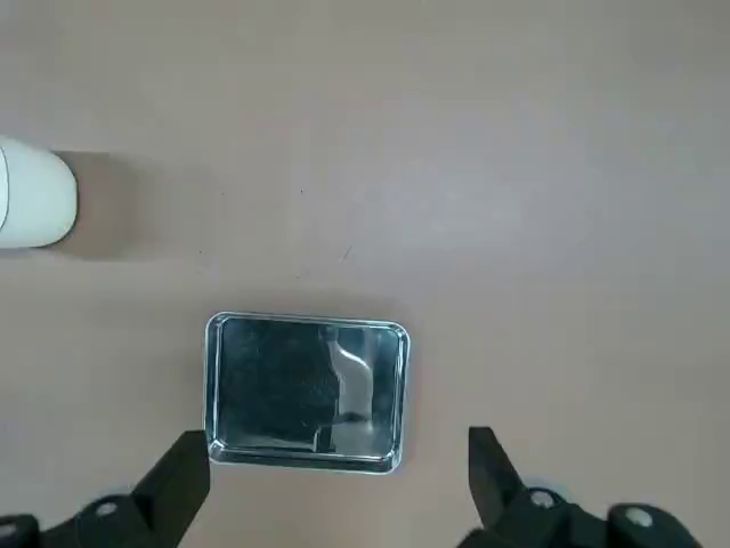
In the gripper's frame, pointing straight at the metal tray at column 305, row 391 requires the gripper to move down.
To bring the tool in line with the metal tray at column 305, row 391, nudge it left.
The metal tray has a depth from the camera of 22.9 inches.
